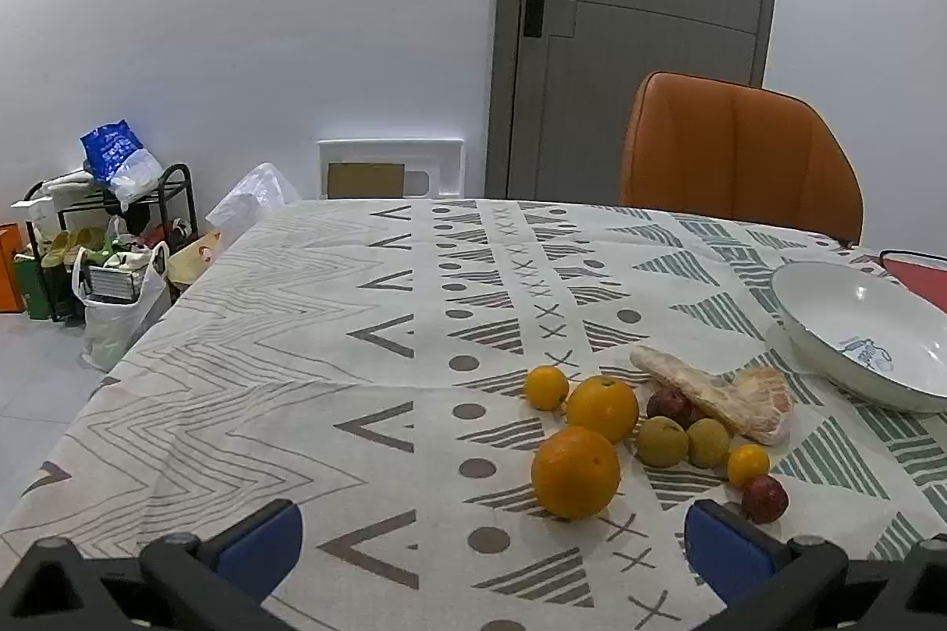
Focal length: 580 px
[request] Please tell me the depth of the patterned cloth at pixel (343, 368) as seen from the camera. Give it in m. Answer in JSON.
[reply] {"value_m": 0.346}
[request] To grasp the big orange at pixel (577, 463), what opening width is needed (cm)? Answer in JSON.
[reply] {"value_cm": 4.0}
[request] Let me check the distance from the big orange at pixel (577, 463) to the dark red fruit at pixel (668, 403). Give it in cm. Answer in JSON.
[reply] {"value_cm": 9.0}
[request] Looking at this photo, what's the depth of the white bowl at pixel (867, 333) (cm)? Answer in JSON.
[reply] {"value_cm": 43.0}
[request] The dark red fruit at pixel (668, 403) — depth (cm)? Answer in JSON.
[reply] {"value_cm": 31.3}
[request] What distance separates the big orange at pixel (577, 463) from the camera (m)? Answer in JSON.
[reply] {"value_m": 0.249}
